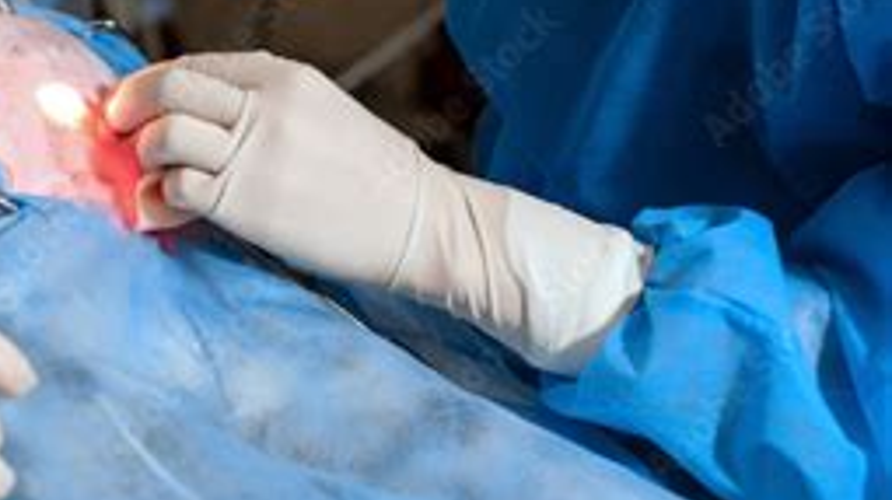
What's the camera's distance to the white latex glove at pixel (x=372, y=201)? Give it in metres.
approx. 1.28 metres
